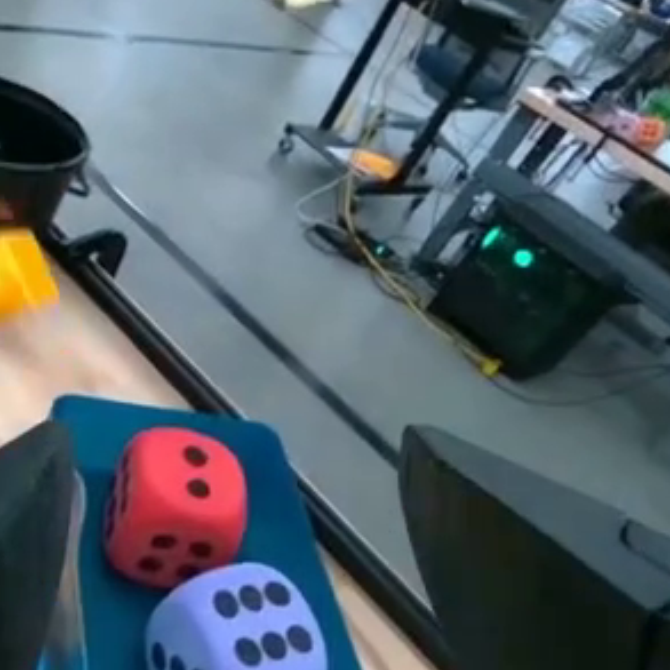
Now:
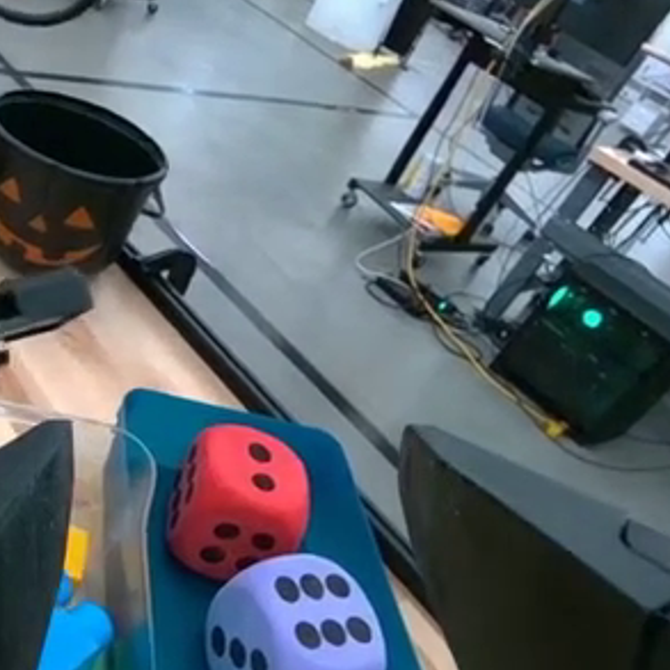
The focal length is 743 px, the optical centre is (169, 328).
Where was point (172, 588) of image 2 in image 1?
[110, 602]
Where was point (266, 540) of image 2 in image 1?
[203, 548]
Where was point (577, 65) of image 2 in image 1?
[505, 3]
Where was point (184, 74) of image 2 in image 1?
[113, 18]
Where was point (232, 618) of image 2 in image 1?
[171, 635]
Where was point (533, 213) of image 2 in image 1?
[466, 152]
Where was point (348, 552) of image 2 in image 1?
[287, 551]
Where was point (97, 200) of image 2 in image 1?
[17, 189]
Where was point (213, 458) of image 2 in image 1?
[147, 465]
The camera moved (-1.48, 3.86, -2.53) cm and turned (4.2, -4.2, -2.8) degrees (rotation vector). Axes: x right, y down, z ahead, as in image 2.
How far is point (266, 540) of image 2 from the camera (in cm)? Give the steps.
Same point in image 1: (203, 548)
Lens distortion: small
Corrected for the turn = (203, 548) rotated by (-4.2, 4.2, 2.8) degrees = (247, 613)
Parallax in y = 613 − 540 = 73 px
Pixels from centre = 613 − 328 = 285 px
Depth = (focal length × move down − pixels from centre × move ahead) / parallax = (743 × 3.86 − 285 × (-2.53)) / 73 = (2867.98 − (-721.05)) / 73 = 3589.03 / 73 = 49.2 cm
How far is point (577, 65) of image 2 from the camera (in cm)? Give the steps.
Same point in image 1: (505, 3)
Lens distortion: small
Corrected for the turn = (505, 3) rotated by (-4.2, 4.2, 2.8) degrees = (577, 73)
Parallax in y = 73 − 65 = 8 px, too small to triangulate
Estimated depth ≈ 295.0 cm
